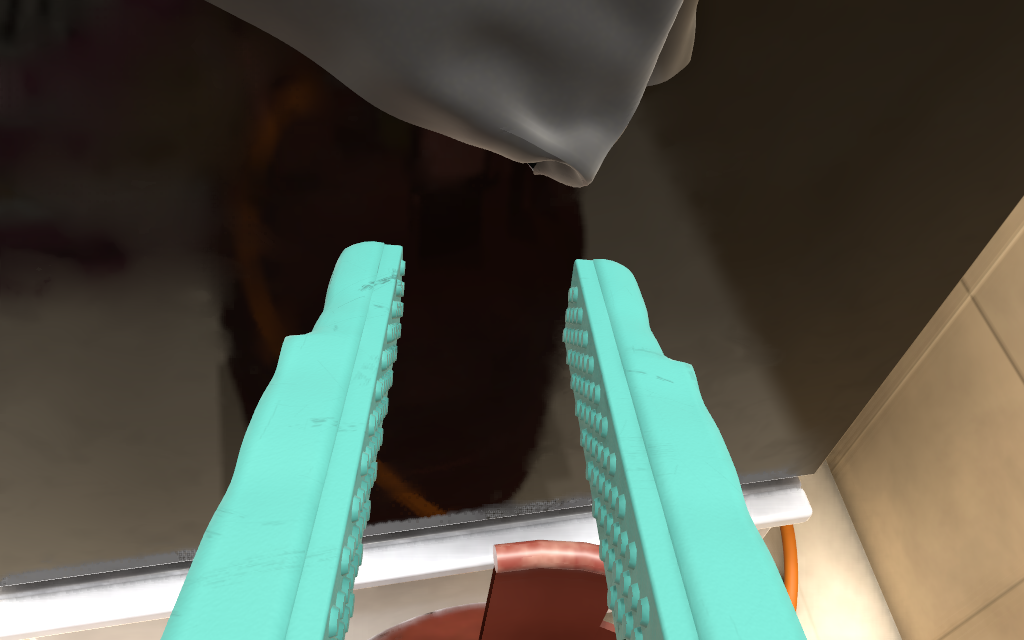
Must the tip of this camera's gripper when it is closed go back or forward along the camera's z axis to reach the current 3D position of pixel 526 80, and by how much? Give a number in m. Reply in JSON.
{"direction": "forward", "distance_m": 0.060}

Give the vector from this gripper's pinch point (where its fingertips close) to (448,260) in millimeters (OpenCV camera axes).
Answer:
(-22, -20, 208)

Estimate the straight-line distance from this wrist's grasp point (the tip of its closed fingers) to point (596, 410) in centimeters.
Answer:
4.6

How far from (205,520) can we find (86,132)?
0.932 ft

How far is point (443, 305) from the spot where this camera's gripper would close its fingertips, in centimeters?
23.3

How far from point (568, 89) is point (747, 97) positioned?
0.132 m

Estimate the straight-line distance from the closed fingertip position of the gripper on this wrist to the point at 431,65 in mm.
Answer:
76

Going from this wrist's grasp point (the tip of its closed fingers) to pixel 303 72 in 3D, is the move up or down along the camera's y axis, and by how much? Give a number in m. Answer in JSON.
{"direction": "up", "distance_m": 0.075}

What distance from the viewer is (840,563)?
0.894m

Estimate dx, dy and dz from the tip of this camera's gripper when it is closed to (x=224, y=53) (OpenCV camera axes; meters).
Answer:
(-0.085, -0.078, 0.111)

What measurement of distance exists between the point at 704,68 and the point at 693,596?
26.6cm

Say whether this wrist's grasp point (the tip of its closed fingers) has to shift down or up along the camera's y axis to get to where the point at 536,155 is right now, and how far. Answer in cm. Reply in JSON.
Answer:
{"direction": "up", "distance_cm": 3.7}

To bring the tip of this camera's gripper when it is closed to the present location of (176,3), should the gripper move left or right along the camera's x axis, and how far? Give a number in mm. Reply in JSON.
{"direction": "left", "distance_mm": 94}

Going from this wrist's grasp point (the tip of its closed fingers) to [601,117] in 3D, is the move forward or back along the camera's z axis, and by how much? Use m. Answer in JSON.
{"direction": "forward", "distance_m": 0.070}

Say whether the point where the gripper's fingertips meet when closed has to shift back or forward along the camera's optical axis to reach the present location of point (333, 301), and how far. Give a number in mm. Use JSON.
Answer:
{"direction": "back", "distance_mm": 27}

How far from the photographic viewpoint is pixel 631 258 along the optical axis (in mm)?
399

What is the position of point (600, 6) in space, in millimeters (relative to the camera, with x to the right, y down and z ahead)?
(22, -77, 219)

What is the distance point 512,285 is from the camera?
39.8 centimetres

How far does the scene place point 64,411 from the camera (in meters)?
0.406

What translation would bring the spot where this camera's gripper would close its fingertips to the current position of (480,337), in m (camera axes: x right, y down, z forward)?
(-0.010, 0.014, 0.256)
